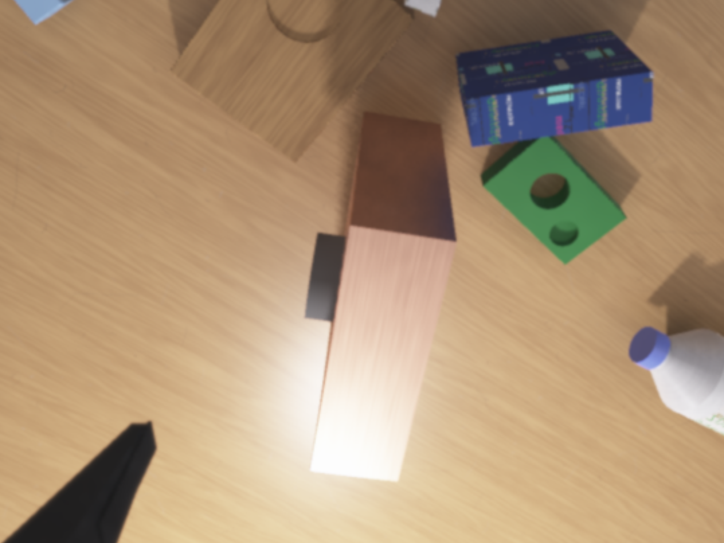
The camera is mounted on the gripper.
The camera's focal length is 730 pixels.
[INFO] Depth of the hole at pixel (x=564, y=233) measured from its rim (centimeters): 0.7
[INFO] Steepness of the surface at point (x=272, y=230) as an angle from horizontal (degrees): 0
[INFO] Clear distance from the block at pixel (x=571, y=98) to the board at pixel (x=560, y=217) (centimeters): 2.7
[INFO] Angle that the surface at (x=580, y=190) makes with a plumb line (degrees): 90
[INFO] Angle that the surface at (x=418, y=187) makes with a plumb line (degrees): 0
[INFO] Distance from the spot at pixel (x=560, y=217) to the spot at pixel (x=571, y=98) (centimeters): 13.4
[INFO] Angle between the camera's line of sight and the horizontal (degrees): 58
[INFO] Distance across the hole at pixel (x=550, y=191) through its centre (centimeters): 2.8
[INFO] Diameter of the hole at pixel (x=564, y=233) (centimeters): 2.1
